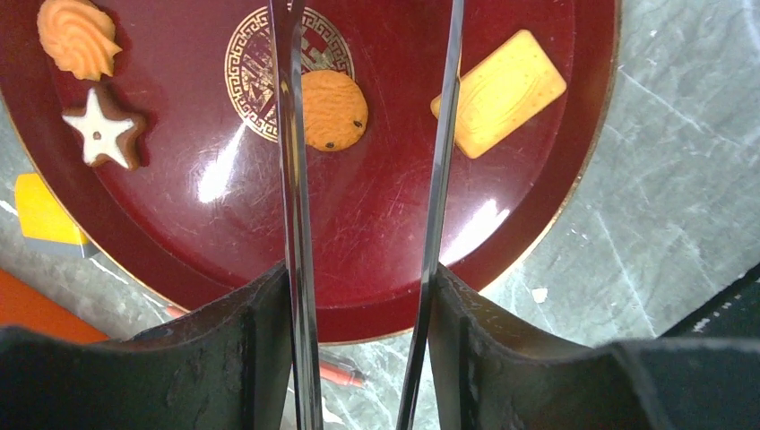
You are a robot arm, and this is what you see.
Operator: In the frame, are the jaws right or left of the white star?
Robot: right
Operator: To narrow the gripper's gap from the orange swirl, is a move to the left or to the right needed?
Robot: left
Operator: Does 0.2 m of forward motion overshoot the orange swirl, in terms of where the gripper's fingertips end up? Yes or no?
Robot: yes
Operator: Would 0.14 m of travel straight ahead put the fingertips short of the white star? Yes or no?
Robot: no
